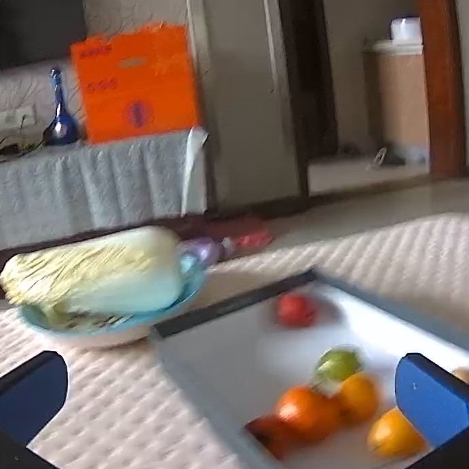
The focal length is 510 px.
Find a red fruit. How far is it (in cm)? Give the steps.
Pixel: (295, 310)
Edges: (274, 310), (318, 310)
Span in pixels = 318 - 274 = 44 px
Physical span ≈ 4.0 cm
Depth = focal length × physical span / span in pixels = 510 × 4.0 / 44 = 46.4 cm
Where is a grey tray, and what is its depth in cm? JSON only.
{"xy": [394, 322], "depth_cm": 39.3}
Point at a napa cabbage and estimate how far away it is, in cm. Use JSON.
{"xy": [99, 278], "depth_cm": 48.8}
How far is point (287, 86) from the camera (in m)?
2.217
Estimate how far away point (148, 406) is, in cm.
37.5
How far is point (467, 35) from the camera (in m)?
2.381
